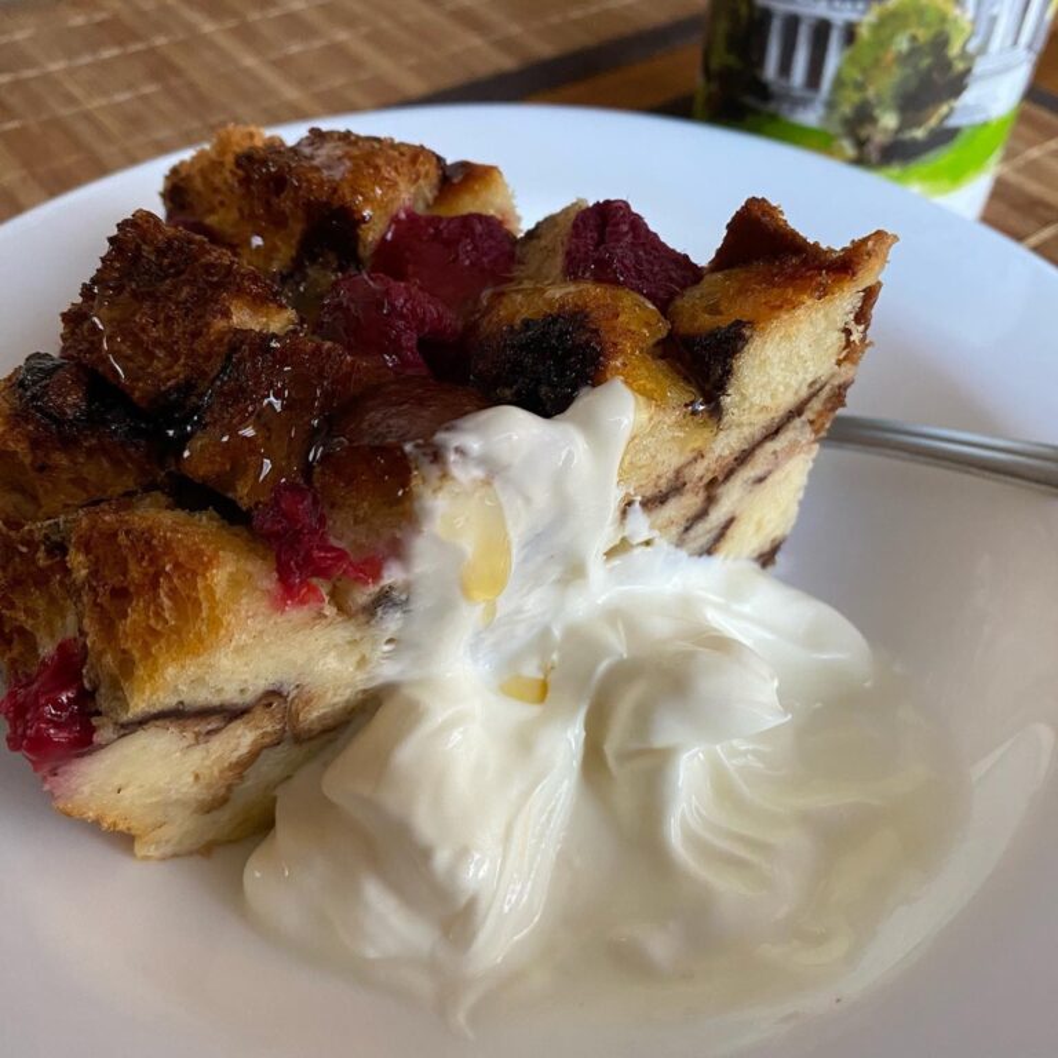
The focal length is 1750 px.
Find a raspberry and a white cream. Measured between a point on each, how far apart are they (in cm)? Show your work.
Raspberry: at (447, 255), depth ≈ 23.7 cm
White cream: at (604, 756), depth ≈ 22.3 cm
Offset across the image ≈ 6.9 cm
Depth offset = 23.7 - 22.3 = 1.4 cm
Total distance = √(offset across the image² + depth offset²) = √(6.9² + 1.4²) = 7.0 cm
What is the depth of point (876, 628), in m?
0.247
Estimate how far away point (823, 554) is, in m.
0.261
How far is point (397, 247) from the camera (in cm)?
23.8
